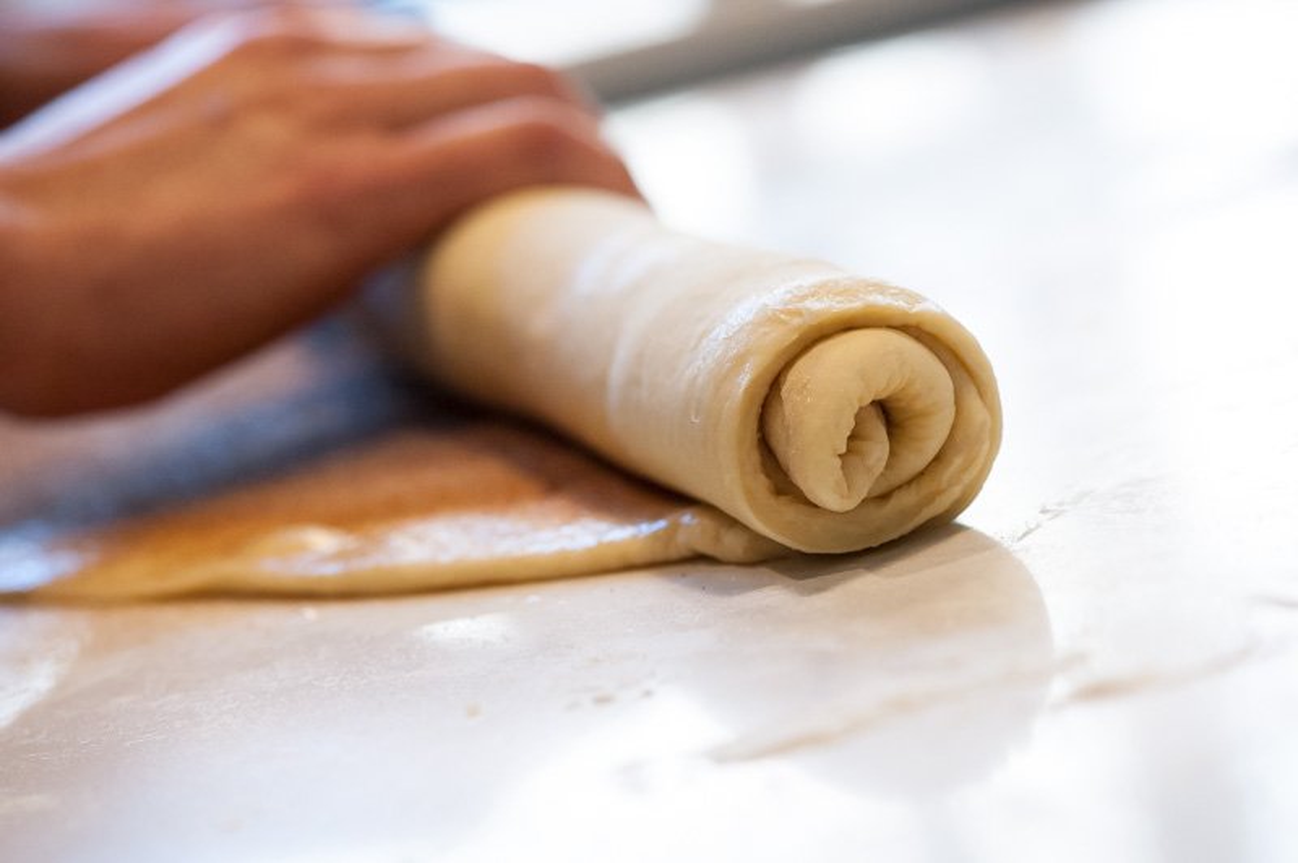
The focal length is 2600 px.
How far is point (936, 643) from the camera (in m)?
0.555
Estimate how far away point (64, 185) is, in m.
0.754
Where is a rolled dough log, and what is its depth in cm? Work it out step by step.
Position in the image: (714, 369)
Endpoints: (422, 271), (987, 461)
Size in pixels = √((987 - 422)² + (461 - 271)²) = 596 px
True size ≈ 14.0 cm
Depth = focal length × true size / size in pixels = 2600 × 14.0 / 596 = 61.1 cm
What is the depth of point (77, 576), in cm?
69.4
